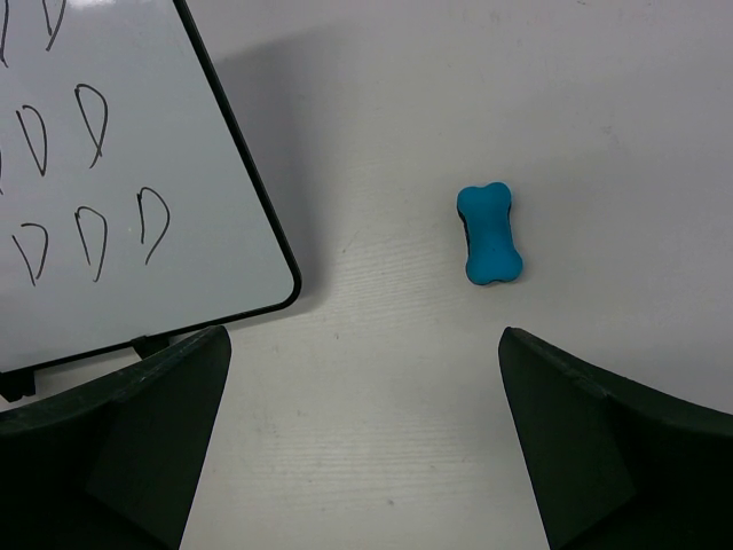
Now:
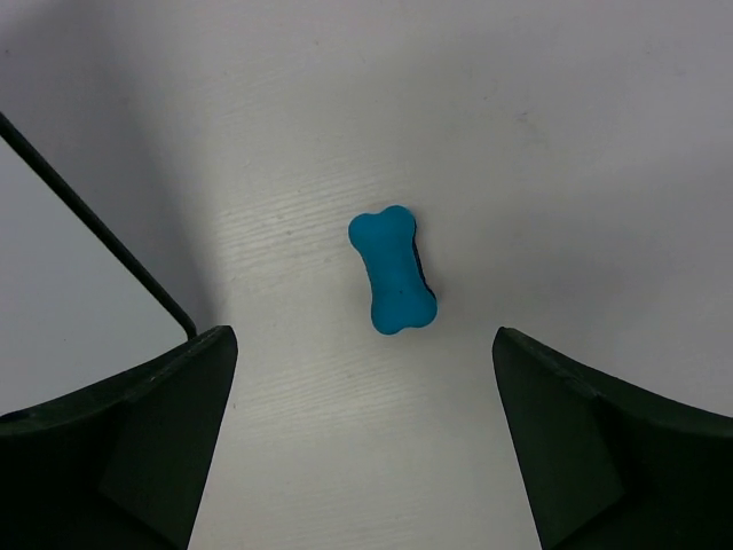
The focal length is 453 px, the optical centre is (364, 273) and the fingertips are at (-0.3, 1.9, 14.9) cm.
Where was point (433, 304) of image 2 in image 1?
[519, 262]
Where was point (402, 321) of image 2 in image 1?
[492, 274]
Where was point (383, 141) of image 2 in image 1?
[491, 136]
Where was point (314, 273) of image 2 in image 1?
[422, 234]
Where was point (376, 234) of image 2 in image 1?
[478, 201]
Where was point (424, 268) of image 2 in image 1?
[514, 236]
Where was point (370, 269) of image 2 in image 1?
[469, 230]
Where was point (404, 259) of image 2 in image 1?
[500, 223]
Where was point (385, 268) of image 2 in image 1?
[483, 229]
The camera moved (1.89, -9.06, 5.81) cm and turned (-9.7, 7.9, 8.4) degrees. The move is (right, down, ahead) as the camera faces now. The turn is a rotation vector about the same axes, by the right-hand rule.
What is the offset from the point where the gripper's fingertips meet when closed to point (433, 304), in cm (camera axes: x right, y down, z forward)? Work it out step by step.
Match in image 1: (519, 262)
Lens distortion: small
Without the rotation = (519, 262) rotated by (9.7, -7.9, -8.4) degrees = (446, 168)
Shift in y = 168 − 304 = -136 px
Pixels from centre = 168 − 273 = -105 px
Depth = (focal length × move down − pixels from centre × move ahead) / shift = (453 × (-9.06) − (-105) × 5.81) / (-136) = (-4104.18 − (-610.05)) / (-136) = -3494.13 / (-136) = 25.7 cm
Right of the camera = (x − centre x) × depth / focal length = (433 − 364) × 25.7 / 453 = 3.9 cm
Down from the camera = (y − centre y) × depth / focal length = (304 − 273) × 25.7 / 453 = 1.8 cm
From the fingertips = (right, down, depth) − fingertips = (3.9, 1.8, 25.7) − (-0.3, 1.9, 14.9) = (4.2, -0.1, 10.8) cm
Would the fingertips close on that exact spot? no
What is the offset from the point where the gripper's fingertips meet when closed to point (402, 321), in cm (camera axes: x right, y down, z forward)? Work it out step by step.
Match in image 1: (492, 274)
Lens distortion: small
Without the rotation = (492, 274) rotated by (9.7, -7.9, -8.4) degrees = (422, 184)
Shift in y = 184 − 321 = -137 px
Pixels from centre = 184 − 273 = -89 px
Depth = (focal length × move down − pixels from centre × move ahead) / shift = (453 × (-9.06) − (-89) × 5.81) / (-137) = (-4104.18 − (-517.09)) / (-137) = -3587.09 / (-137) = 26.2 cm
Right of the camera = (x − centre x) × depth / focal length = (402 − 364) × 26.2 / 453 = 2.2 cm
Down from the camera = (y − centre y) × depth / focal length = (321 − 273) × 26.2 / 453 = 2.8 cm
From the fingertips = (right, down, depth) − fingertips = (2.2, 2.8, 26.2) − (-0.3, 1.9, 14.9) = (2.5, 0.9, 11.3) cm
Would the fingertips close on that exact spot? no
